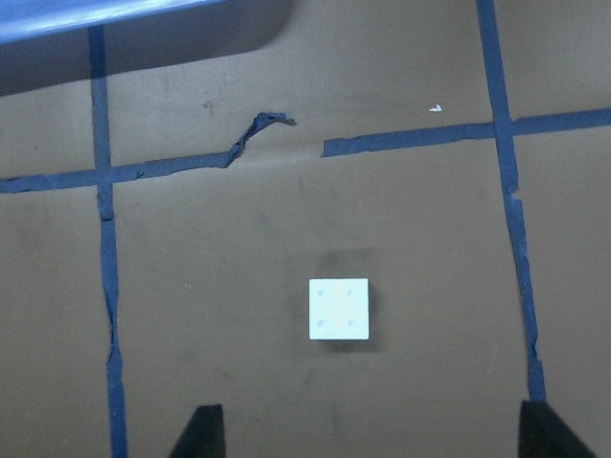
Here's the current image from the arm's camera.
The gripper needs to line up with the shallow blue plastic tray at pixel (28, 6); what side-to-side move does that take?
0.207 m left

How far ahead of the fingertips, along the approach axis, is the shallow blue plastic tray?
around 0.169 m

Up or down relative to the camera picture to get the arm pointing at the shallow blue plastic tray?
up

